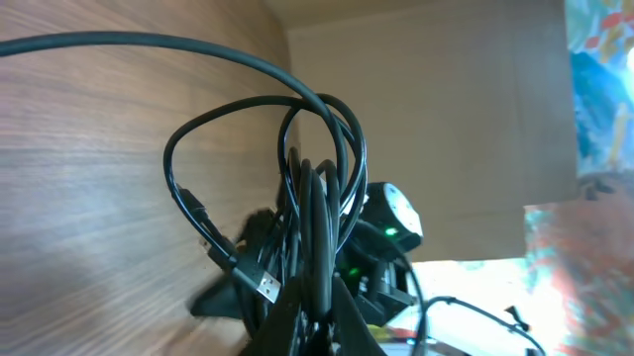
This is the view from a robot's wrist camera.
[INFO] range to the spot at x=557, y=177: 35.8 in.
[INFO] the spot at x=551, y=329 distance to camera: 91.4 in.
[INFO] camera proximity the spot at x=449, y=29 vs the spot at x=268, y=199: The spot at x=268, y=199.
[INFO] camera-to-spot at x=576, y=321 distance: 90.3 in.
